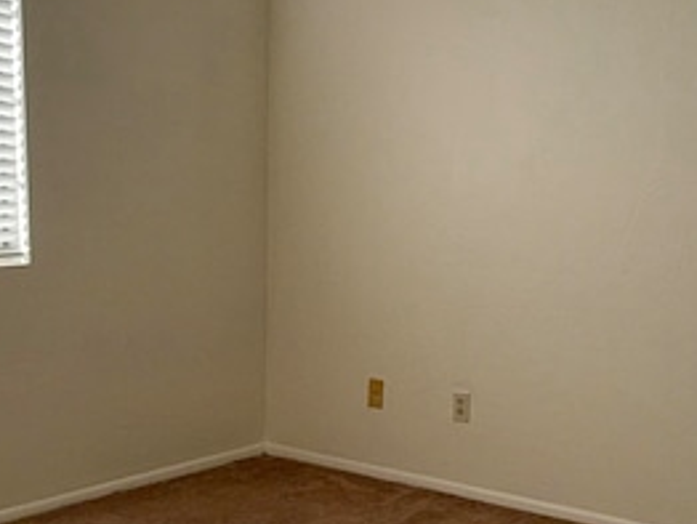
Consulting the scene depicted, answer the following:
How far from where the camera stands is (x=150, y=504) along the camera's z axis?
13.1 ft

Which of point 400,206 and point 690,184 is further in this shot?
point 400,206

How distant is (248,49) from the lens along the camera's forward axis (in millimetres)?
4539

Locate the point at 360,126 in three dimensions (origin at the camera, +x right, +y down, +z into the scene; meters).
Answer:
(0.04, -0.49, 4.36)

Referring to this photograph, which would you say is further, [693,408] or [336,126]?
[336,126]

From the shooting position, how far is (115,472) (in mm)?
4128

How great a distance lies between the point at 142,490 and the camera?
163 inches

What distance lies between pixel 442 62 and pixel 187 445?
1672 mm

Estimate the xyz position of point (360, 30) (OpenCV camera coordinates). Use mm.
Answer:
(40, -829, 4339)

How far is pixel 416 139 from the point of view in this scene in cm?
421

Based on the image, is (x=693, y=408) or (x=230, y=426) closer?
(x=693, y=408)

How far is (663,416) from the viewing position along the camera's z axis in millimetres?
3693

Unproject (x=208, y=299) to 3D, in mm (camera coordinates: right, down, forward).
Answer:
(-526, 141, 4446)

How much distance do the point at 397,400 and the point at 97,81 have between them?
1541 mm

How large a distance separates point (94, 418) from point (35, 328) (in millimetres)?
411

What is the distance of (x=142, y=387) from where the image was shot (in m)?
4.20

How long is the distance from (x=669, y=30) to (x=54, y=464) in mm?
2381

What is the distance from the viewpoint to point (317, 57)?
4.47 m

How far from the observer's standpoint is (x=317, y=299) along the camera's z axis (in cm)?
453

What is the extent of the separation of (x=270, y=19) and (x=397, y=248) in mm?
1048

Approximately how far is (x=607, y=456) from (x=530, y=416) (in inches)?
11.6
